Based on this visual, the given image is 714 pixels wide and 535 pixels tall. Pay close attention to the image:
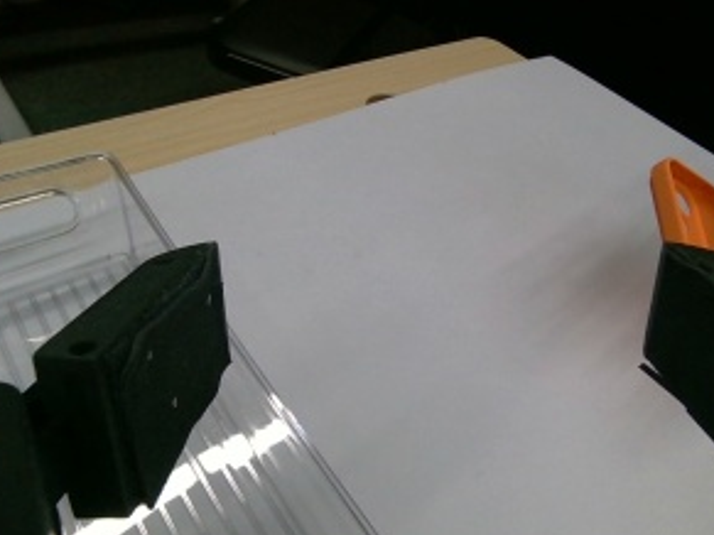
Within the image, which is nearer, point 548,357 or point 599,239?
point 548,357

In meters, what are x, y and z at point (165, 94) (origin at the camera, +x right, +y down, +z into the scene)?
(-0.537, -0.491, 1.562)

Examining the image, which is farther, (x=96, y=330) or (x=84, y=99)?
(x=84, y=99)

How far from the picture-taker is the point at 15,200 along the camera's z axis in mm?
348

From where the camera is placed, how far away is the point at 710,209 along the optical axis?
1.036 feet

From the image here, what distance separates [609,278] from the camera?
15.04 inches

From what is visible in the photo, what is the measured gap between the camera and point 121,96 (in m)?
1.523

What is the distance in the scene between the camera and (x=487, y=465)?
0.274 m

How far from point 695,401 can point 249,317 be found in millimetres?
263

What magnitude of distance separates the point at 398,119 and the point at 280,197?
15.6 centimetres

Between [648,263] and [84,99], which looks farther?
[84,99]

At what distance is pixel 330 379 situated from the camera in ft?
0.974

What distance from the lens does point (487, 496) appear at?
10.33 inches

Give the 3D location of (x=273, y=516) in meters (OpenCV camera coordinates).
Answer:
(-0.037, 0.113, 0.244)

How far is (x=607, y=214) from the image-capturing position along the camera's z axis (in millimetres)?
434

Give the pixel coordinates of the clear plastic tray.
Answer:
[20,241]

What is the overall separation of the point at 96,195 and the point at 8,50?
158.8cm

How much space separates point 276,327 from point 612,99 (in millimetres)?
486
